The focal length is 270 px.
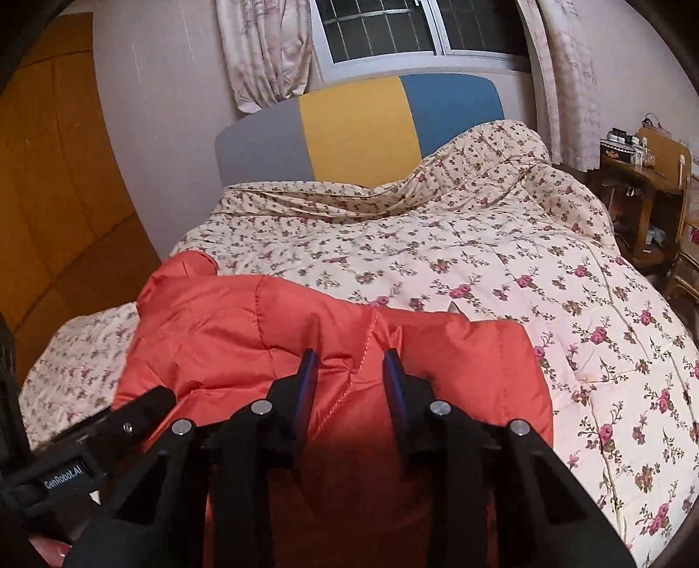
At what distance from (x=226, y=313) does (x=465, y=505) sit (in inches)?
5.09

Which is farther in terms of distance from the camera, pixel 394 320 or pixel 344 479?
pixel 394 320

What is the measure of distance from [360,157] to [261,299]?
0.84 metres

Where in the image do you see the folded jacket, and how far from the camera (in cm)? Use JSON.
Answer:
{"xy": [341, 350], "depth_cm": 11.6}

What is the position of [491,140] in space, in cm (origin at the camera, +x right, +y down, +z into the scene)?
(49.9, -53.4, 73.2)

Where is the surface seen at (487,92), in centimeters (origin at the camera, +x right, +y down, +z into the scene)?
(53.0, -76.4, 71.0)

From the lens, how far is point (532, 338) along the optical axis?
8.45 inches

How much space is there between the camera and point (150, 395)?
10.2cm

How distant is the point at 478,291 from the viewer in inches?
11.13

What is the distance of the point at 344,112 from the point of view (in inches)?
30.76

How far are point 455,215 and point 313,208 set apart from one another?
490 millimetres

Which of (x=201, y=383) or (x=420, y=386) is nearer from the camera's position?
(x=420, y=386)

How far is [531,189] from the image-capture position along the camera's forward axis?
675mm

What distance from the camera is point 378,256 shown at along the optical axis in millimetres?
392

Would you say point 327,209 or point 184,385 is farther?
point 327,209

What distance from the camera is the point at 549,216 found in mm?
598

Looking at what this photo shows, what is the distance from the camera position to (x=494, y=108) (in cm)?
72.8

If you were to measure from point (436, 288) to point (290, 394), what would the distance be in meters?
0.26
